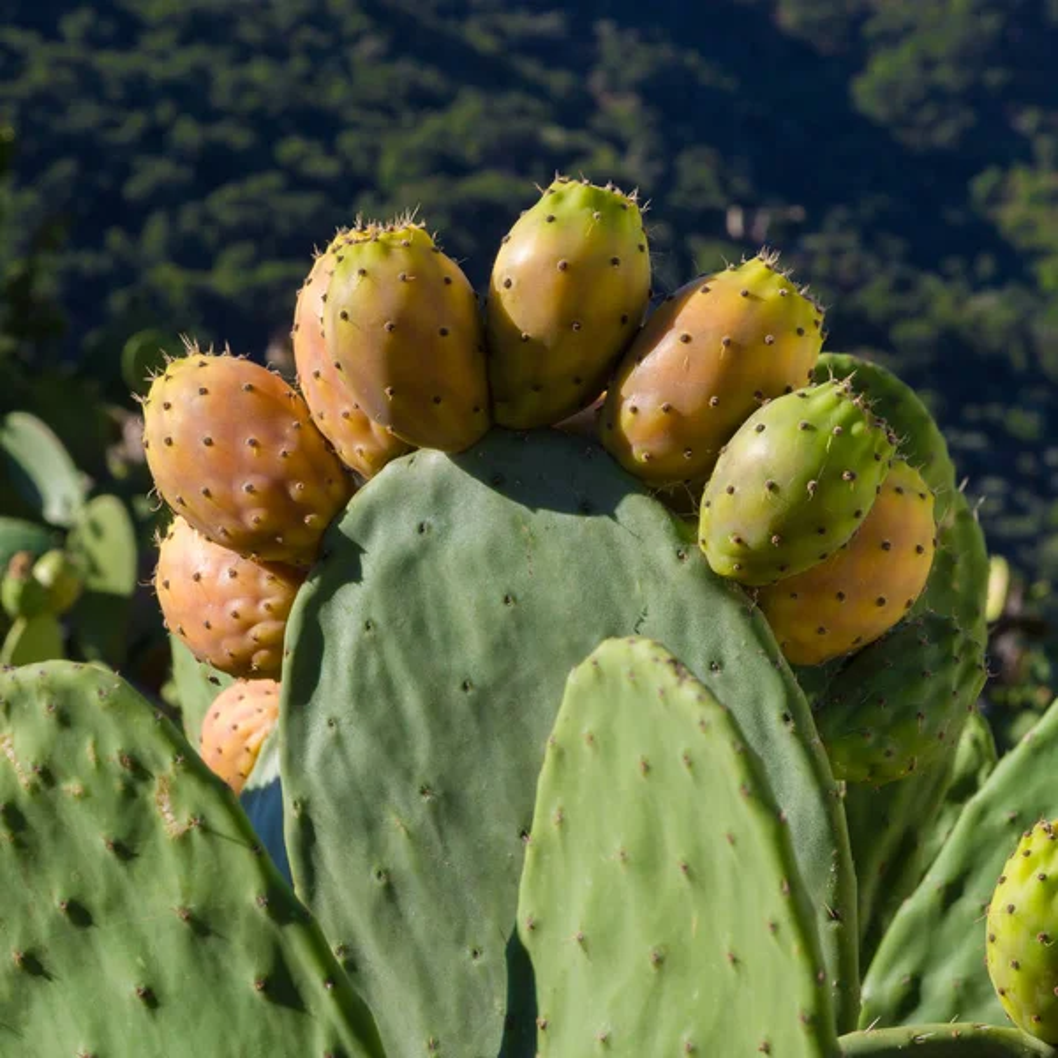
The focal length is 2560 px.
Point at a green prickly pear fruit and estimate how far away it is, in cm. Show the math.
Pixel: (565, 302)
Edge pixels: (522, 427), (602, 187)
Apparent size = √((602 - 522)² + (427 - 187)²) = 253 px
Real size ≈ 7.8 cm
Distance = focal length × real size / apparent size = 2560 × 7.8 / 253 = 78.9 cm
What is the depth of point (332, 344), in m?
0.786
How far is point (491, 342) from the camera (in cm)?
80.4
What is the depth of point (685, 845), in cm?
69.2
